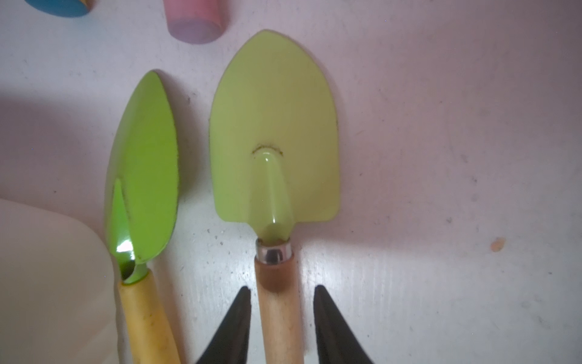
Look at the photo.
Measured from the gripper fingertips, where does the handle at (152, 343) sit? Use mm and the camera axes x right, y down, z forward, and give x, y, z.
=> (-78, 41, 28)
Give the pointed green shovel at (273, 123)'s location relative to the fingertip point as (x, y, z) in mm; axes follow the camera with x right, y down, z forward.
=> (-4, -79, 12)
